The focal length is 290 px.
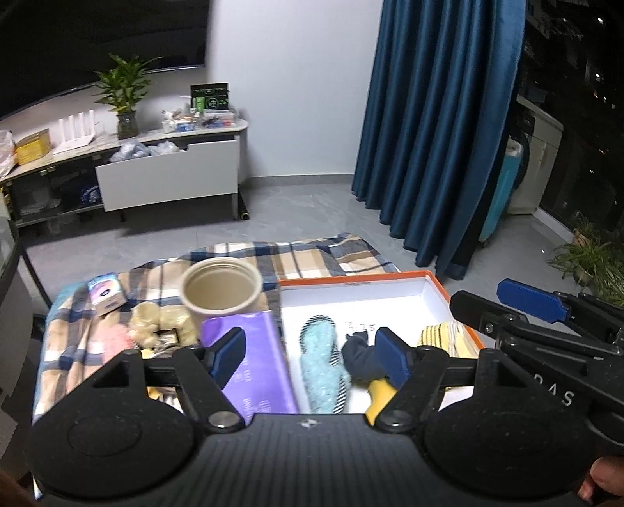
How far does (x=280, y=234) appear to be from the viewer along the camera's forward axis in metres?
1.244

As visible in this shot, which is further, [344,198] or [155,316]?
[344,198]

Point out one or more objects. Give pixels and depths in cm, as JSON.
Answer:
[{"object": "packet", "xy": [259, 371], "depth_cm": 20.7}, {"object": "cup", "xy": [220, 291], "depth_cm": 31.4}, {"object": "orange-rimmed white box", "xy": [429, 277], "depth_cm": 40.0}, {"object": "yellow striped sock", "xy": [443, 335], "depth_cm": 29.8}, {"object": "dark blue sock", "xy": [361, 357], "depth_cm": 27.6}, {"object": "blanket", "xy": [304, 256], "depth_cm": 48.3}]

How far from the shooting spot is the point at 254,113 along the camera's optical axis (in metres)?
1.333

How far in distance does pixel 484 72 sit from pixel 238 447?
1100 millimetres

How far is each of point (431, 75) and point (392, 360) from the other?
1.178 meters

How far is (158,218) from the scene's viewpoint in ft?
4.121

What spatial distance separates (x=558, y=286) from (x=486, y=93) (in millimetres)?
1141

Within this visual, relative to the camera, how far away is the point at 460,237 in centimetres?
89.4

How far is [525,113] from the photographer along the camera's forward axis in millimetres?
1251

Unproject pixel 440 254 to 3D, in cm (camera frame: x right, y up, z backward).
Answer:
(49.7, 4.6, -105.6)

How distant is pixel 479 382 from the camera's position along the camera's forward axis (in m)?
0.071

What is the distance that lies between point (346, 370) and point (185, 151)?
98.3 cm

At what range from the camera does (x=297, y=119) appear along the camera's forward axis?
142.7 centimetres

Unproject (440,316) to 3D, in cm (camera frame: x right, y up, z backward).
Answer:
(17.7, -6.9, -36.9)

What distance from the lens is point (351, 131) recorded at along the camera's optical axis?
1547 millimetres

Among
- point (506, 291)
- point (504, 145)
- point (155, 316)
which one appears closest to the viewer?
point (506, 291)

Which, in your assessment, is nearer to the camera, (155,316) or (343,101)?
(155,316)
